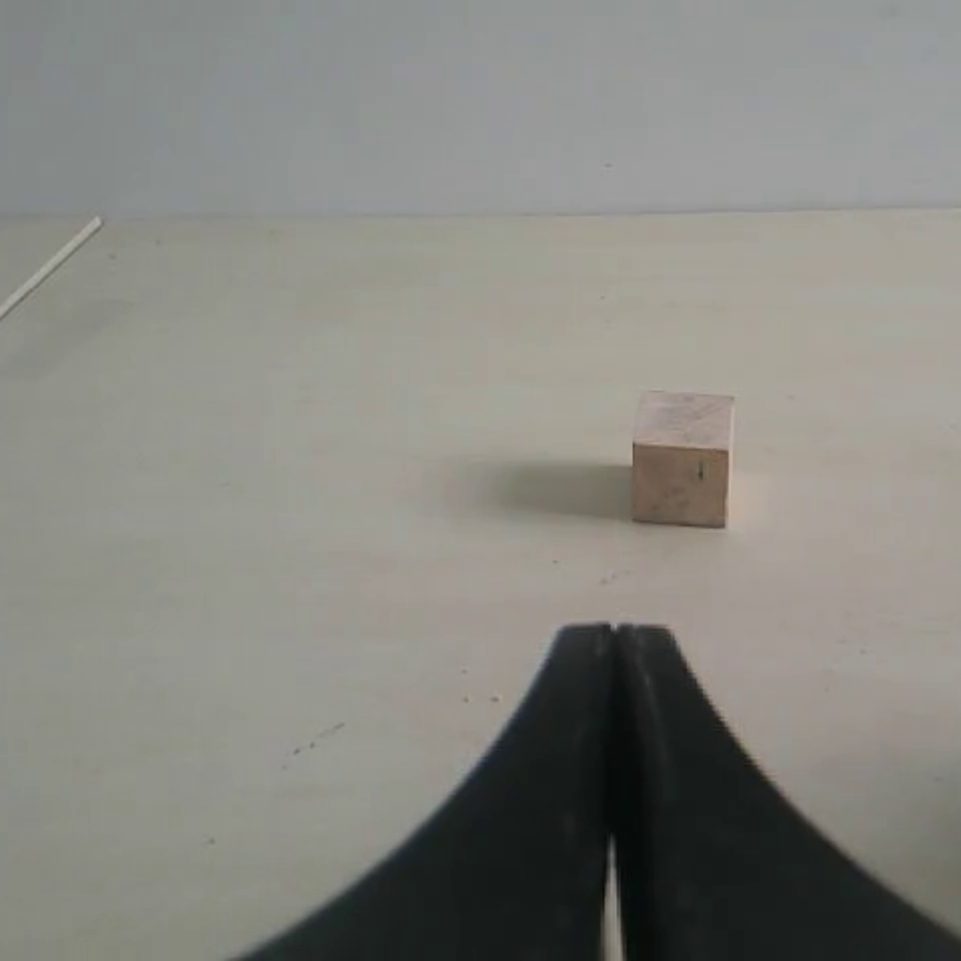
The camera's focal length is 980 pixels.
(1) How far am I from the brownish grained cube seen at column 685, row 429, measured at the fingertips? Tell me briefly.
Solution: 10.5 inches from the fingertips.
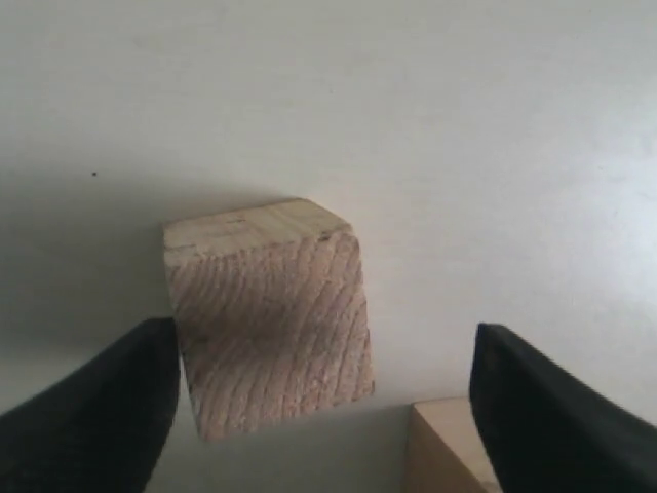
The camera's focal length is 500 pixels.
(2) How far am I from the brownish grained cube seen at column 265, row 279, measured at the fingertips? Tell me briefly.
Solution: 1.0 inches from the fingertips.
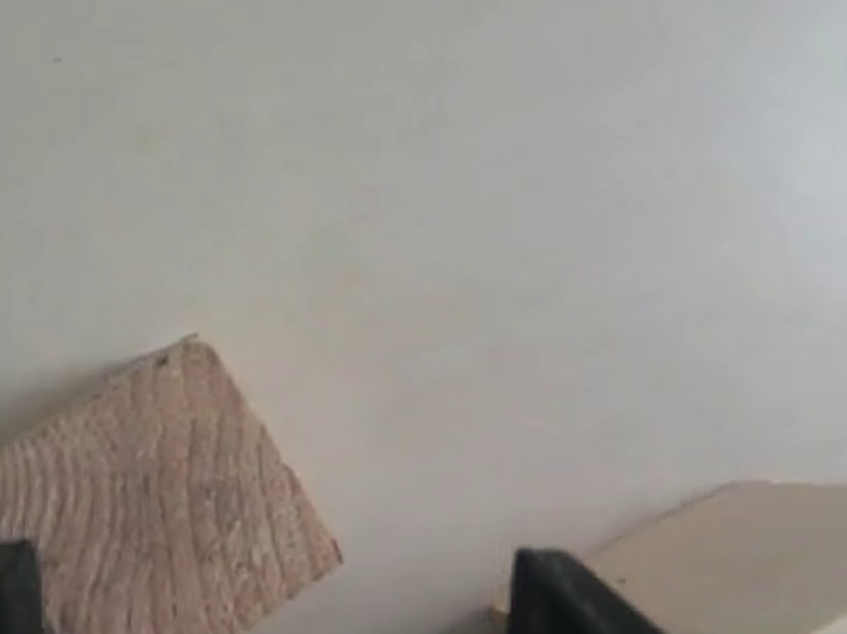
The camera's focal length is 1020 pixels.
(3) How far am I from the brownish grained cube seen at column 165, row 514, measured at the fingertips? Tell me briefly.
Solution: 2.3 inches from the fingertips.
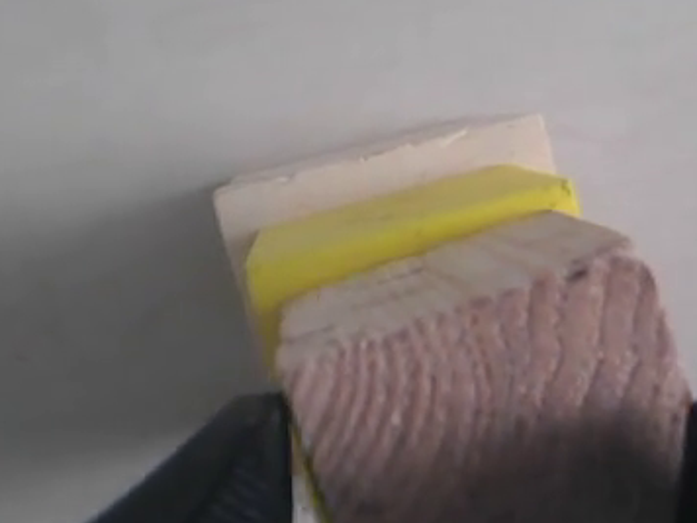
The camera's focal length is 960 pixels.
(4) How far am I from the brownish grained cube seen at column 486, row 388, measured at the fingertips? Tell me briefly.
Solution: 0.4 inches from the fingertips.
